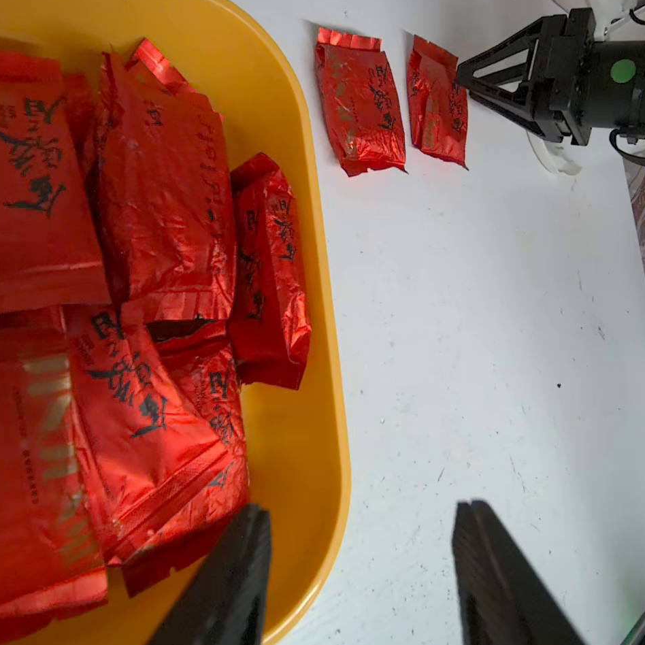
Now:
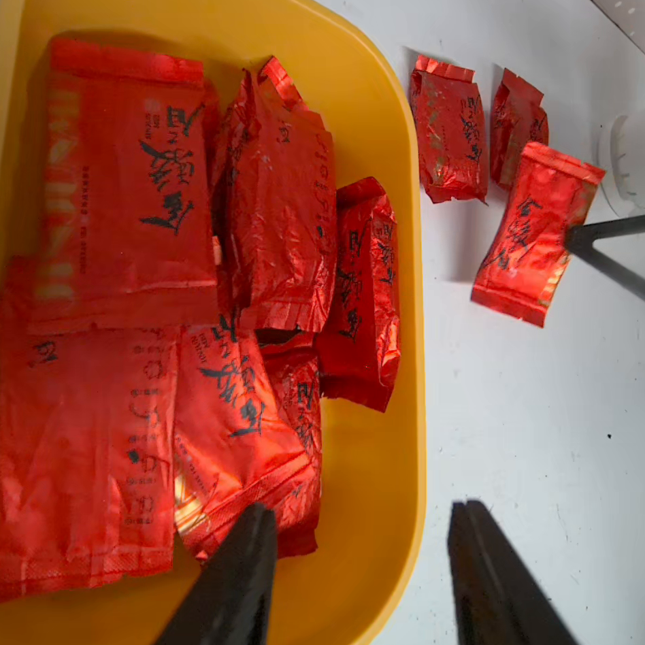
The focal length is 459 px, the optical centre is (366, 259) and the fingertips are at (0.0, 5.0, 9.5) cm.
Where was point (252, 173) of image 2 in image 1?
[119, 160]
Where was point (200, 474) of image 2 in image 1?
[105, 480]
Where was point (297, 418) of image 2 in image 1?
[212, 409]
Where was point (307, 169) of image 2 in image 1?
[188, 151]
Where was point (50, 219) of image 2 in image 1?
out of view
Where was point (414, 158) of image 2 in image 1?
[311, 130]
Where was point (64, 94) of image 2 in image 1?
out of view
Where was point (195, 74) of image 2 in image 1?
[50, 65]
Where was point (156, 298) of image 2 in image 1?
[32, 282]
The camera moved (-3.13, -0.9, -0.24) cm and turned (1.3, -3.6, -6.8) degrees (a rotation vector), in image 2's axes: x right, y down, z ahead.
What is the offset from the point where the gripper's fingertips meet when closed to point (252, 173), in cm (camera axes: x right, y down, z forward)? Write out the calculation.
In image 1: (119, 160)
Lens distortion: small
Corrected for the turn = (119, 160) rotated by (-1.3, 3.6, 6.8) degrees = (168, 148)
Shift in x = 168 - 252 = -84 px
Pixels from centre = 168 - 366 = -198 px
Depth = (focal length * move right - pixels from centre * move ahead) / shift = (459 * (-3.13) - (-198) * (-0.24)) / (-84) = (-1436.67 - 47.52) / (-84) = -1484.19 / (-84) = 17.7 cm
Right of the camera ≈ -4.4 cm
Down from the camera ≈ -3.1 cm
From the fingertips = (right, down, depth) - fingertips = (-4.4, -3.1, 17.7) - (0.0, 5.0, 9.5) = (-4.4, -8.1, 8.2) cm
If I closed now, would that point be between the fingertips? no
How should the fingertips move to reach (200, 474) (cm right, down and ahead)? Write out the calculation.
In image 1: (105, 480)
Lens distortion: small
Corrected for the turn = (105, 480) rotated by (-1.3, 3.6, 6.8) degrees = (115, 455)
Shift in x = 115 - 200 = -85 px
Pixels from centre = 115 - 366 = -251 px
Depth = (focal length * move right - pixels from centre * move ahead) / shift = (459 * (-3.13) - (-251) * (-0.24)) / (-85) = (-1436.67 - 60.24) / (-85) = -1496.91 / (-85) = 17.6 cm
Right of the camera ≈ -6.4 cm
Down from the camera ≈ 7.7 cm
From the fingertips = (right, down, depth) - fingertips = (-6.4, 7.7, 17.6) - (0.0, 5.0, 9.5) = (-6.4, 2.7, 8.1) cm
If I closed now, would that point be between the fingertips? no
